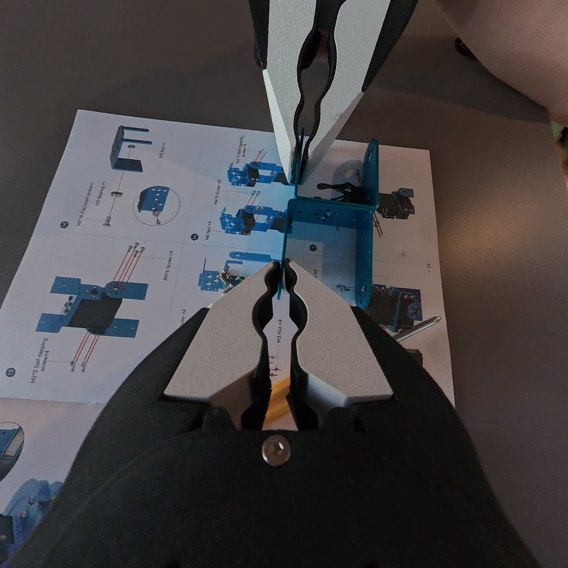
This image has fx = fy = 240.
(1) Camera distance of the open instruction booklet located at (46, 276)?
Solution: The depth is 6.1in.
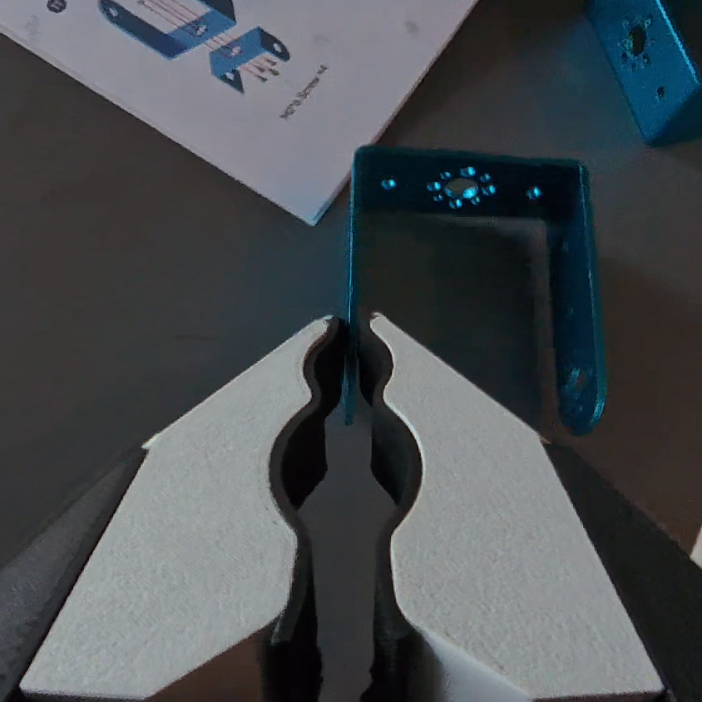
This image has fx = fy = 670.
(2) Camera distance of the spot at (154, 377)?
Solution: The depth is 6.3in.
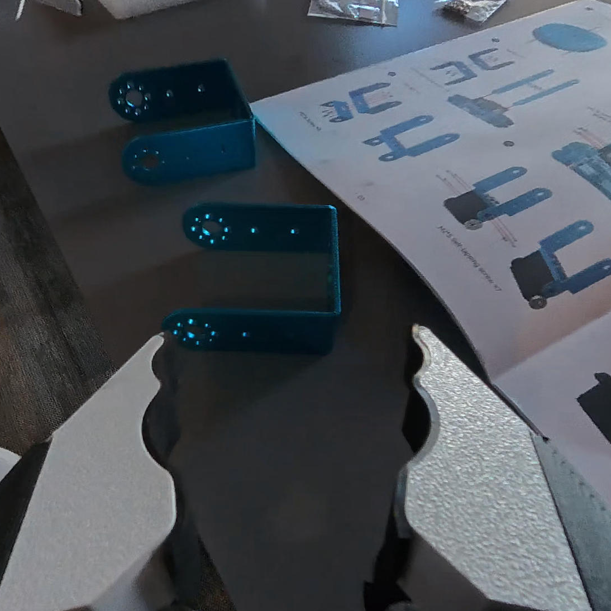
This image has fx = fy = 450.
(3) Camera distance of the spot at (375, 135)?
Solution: The depth is 10.1in.
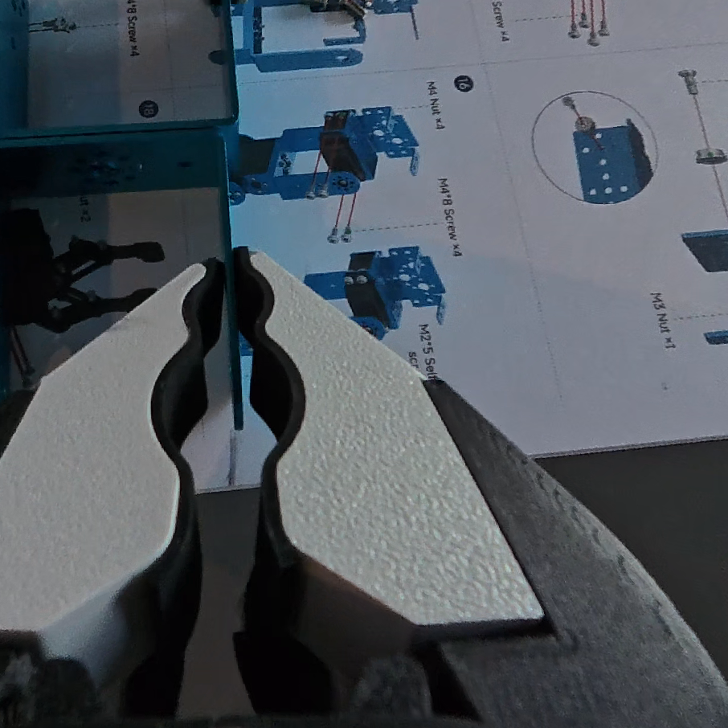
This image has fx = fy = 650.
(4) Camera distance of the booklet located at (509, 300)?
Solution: The depth is 6.7in.
